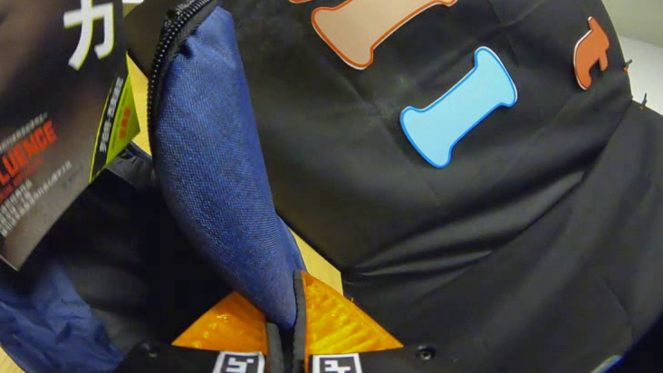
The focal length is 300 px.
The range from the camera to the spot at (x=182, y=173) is 74mm.
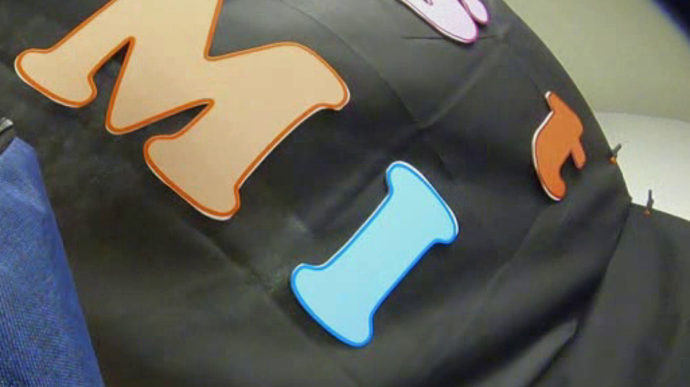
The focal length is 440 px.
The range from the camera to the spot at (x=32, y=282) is 64mm.
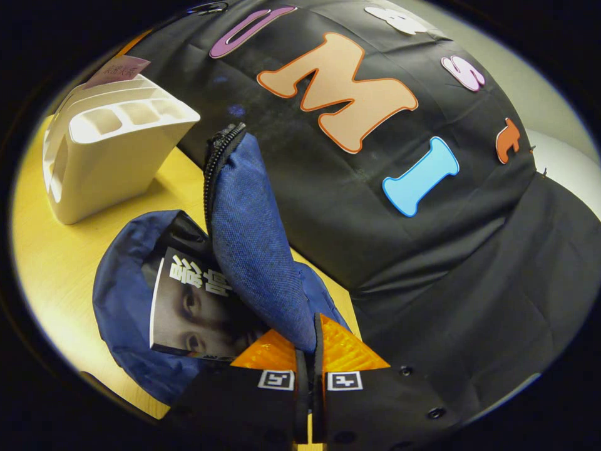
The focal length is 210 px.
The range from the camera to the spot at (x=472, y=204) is 582mm.
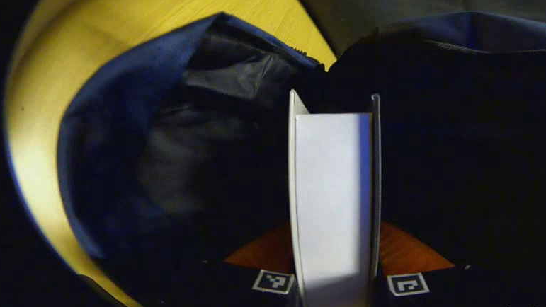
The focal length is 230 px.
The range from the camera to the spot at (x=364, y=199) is 80mm.
